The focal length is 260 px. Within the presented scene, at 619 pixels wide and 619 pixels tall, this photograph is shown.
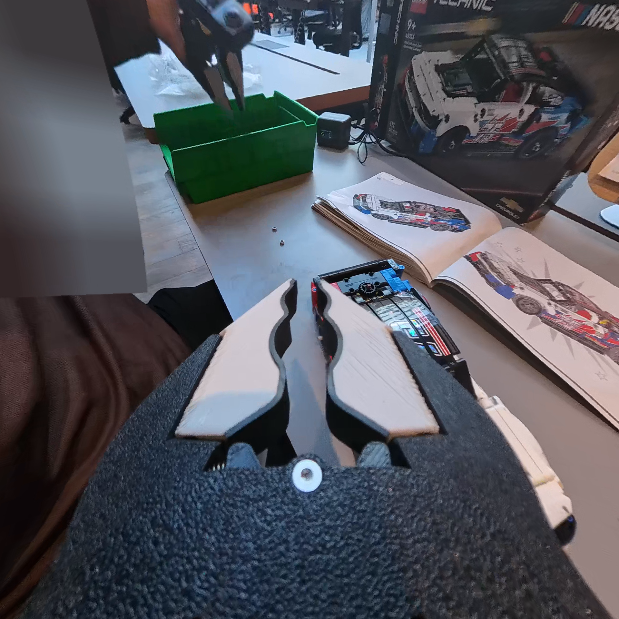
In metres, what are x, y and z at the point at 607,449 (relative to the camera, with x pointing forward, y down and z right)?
(0.241, 0.130, 0.276)

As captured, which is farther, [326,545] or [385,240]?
[385,240]

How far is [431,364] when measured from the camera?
84 mm

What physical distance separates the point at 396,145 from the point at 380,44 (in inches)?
7.30

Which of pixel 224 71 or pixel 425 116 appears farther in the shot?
pixel 425 116

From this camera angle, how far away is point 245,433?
0.064 m

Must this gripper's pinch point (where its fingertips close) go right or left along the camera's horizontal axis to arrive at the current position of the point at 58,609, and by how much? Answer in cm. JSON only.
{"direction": "left", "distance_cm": 3.7}

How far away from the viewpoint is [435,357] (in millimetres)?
224

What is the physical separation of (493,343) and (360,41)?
4.063 metres

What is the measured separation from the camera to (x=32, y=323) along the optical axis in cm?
23.1

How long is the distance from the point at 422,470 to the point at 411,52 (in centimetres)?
69.7

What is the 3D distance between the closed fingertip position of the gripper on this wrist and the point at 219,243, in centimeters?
33.9

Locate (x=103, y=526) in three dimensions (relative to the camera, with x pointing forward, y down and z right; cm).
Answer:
(4.8, 4.0, -3.8)

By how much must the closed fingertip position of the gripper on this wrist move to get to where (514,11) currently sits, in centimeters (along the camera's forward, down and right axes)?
(19.2, -38.3, 27.2)

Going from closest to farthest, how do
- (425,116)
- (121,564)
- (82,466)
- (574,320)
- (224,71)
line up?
(121,564), (82,466), (574,320), (224,71), (425,116)

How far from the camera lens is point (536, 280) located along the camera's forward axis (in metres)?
0.354

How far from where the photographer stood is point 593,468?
23.3 centimetres

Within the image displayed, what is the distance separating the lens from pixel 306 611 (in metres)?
0.037

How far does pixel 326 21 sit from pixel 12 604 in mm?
4729

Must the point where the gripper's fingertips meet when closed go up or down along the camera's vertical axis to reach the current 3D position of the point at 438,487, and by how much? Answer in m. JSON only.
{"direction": "down", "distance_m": 0.048}

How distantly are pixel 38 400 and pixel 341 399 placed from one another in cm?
25.9

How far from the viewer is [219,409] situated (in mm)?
69

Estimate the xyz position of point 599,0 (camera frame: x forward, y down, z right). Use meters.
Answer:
(0.282, -0.336, 0.315)

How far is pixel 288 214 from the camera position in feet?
1.587

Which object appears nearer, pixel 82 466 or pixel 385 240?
pixel 82 466

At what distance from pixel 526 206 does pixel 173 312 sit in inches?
24.56

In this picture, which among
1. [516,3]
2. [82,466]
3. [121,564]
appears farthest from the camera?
[516,3]
